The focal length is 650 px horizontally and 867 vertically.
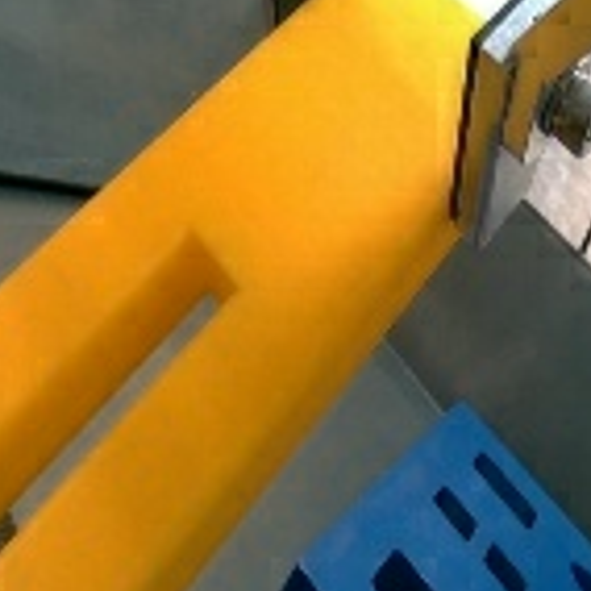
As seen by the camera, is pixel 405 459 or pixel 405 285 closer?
pixel 405 285

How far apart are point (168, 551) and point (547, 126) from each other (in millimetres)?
79

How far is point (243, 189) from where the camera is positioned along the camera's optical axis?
0.123 meters

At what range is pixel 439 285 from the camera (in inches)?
22.17

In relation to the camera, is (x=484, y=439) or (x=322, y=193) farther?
(x=484, y=439)

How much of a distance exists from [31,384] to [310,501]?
267mm

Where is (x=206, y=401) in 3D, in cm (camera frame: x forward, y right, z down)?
(10.9, -1.4, 1.3)

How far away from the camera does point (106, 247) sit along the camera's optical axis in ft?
0.400

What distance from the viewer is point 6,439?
113 millimetres

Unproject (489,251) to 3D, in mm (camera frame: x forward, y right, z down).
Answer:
(546, 167, -28)

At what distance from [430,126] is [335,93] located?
20mm

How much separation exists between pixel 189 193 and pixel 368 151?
1.35 inches

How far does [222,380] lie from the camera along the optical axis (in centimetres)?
11.0

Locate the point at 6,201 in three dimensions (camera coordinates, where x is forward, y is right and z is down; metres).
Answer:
(0.382, -0.163, -0.041)

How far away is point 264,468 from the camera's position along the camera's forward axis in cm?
11.0

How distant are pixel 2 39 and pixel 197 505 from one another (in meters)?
0.353

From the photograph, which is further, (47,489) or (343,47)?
(47,489)

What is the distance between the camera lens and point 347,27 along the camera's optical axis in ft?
0.446

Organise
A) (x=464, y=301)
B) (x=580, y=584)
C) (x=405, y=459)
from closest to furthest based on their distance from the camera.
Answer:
1. (x=405, y=459)
2. (x=580, y=584)
3. (x=464, y=301)

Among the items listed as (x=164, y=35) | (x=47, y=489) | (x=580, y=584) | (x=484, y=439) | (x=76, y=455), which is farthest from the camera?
(x=164, y=35)

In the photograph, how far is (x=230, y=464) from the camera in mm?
105

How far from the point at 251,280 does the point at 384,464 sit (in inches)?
13.41

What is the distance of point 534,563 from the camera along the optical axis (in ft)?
1.142
